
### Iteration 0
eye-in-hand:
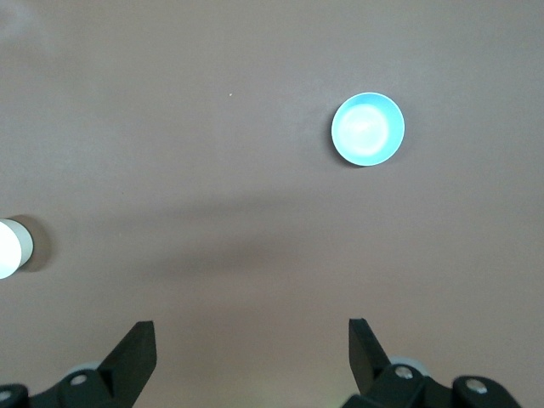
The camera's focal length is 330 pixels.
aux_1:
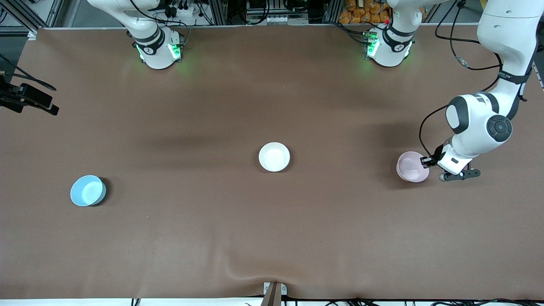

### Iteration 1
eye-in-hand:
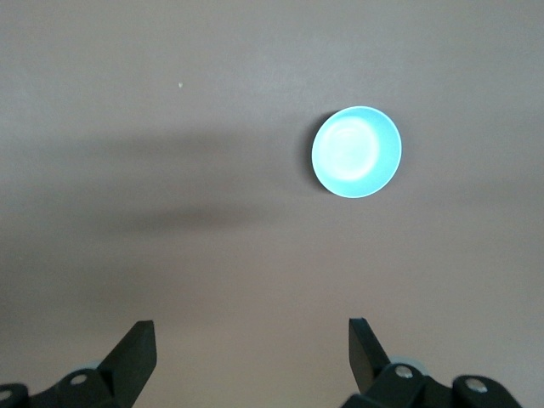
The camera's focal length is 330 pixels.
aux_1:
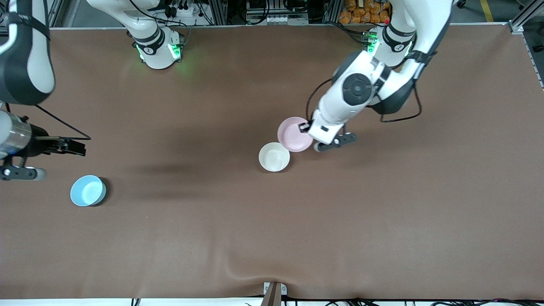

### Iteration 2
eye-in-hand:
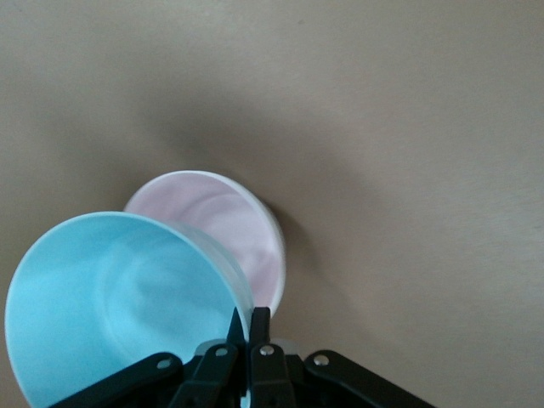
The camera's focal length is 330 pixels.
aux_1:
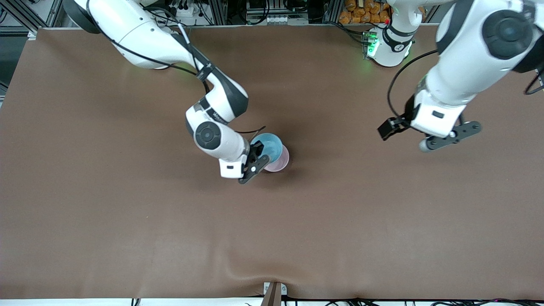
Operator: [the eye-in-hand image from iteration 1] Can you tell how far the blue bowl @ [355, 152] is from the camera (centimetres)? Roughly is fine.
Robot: 46 centimeters.
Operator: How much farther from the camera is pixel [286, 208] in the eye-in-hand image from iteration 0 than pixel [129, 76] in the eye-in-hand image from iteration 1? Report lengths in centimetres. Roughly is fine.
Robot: 20 centimeters.
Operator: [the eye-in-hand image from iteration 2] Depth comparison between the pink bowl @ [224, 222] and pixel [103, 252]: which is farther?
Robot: The pink bowl @ [224, 222].
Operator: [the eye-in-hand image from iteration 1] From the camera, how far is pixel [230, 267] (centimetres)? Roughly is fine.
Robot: 50 centimeters.
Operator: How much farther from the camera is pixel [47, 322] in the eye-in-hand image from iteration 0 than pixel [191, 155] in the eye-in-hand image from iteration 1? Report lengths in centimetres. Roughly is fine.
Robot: 23 centimeters.
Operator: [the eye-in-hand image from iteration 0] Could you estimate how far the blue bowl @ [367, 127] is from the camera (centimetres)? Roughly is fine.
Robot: 58 centimeters.
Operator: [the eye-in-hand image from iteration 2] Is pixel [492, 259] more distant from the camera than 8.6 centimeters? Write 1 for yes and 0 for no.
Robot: 1
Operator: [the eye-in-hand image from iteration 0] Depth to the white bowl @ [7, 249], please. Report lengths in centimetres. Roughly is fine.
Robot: 60 centimeters.
